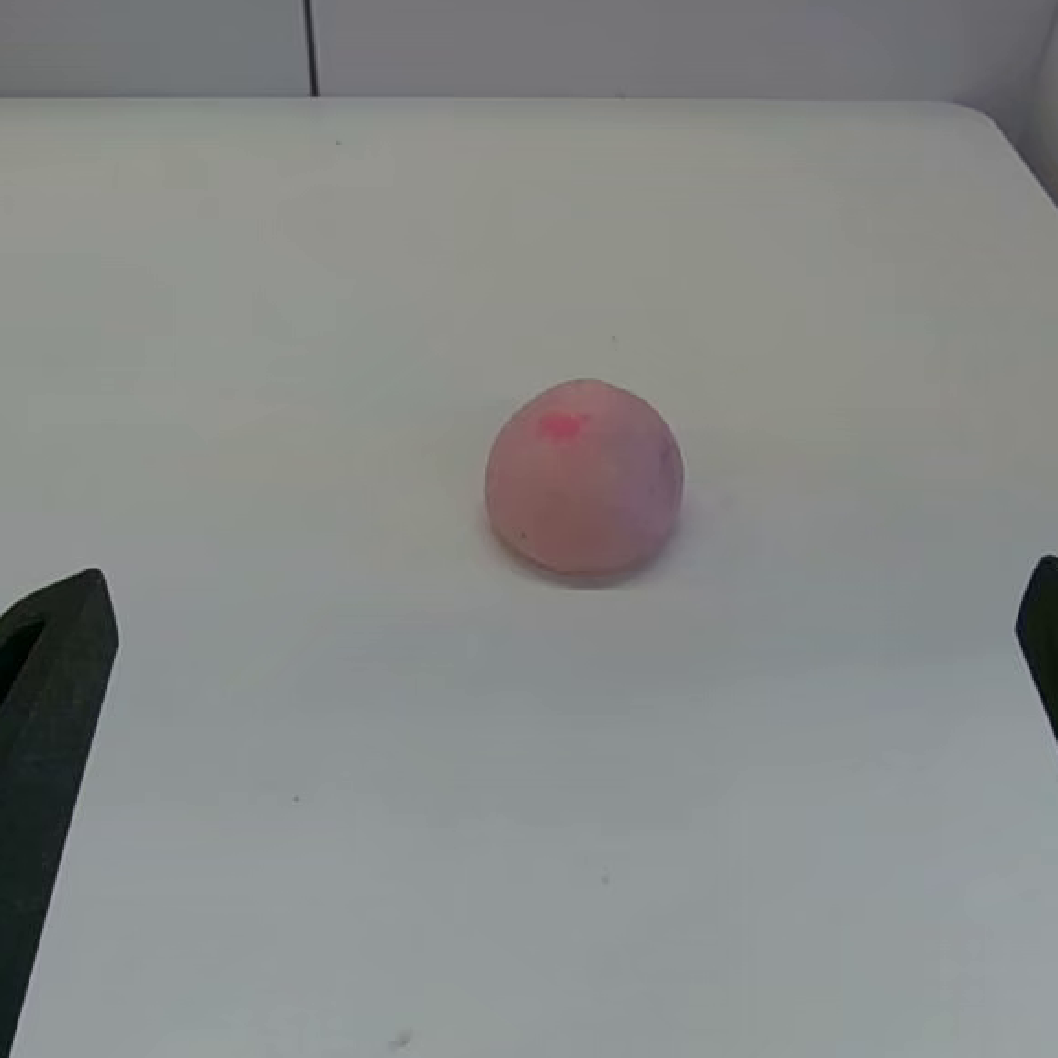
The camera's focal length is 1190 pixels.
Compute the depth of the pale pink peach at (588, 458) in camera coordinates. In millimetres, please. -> Approximately 358 mm.
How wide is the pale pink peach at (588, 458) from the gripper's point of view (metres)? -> Around 0.06 m, I'd say.
